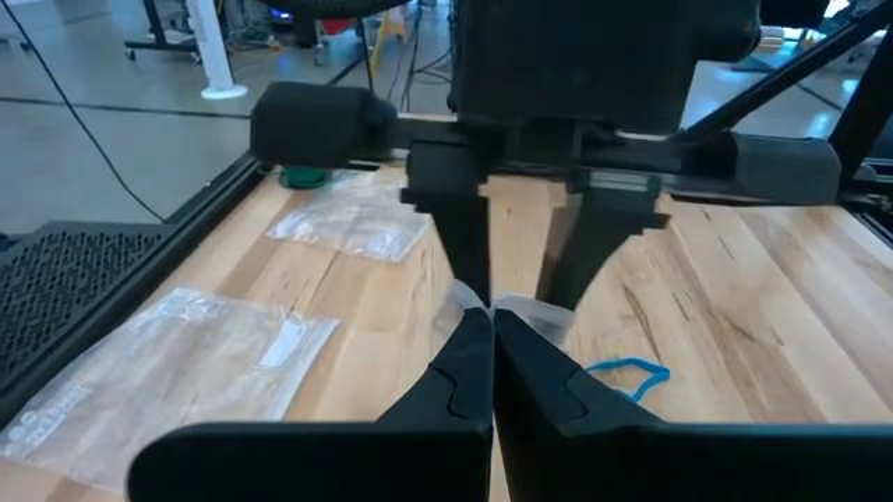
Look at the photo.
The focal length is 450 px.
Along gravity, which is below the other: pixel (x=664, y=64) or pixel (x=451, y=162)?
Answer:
Pixel (x=451, y=162).
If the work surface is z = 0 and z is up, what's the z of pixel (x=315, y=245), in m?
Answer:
0.000 m.
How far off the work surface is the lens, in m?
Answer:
0.269 m.
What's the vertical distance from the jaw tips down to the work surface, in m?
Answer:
0.188 m.
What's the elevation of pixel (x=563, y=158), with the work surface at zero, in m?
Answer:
0.210 m.
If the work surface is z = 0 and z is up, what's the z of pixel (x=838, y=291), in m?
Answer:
0.000 m.
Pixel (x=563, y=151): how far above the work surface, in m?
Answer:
0.213 m.
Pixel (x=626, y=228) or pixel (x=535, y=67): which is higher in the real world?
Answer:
Pixel (x=535, y=67).
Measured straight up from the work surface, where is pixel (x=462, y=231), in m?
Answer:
0.185 m.
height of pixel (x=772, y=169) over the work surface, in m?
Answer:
0.211 m.
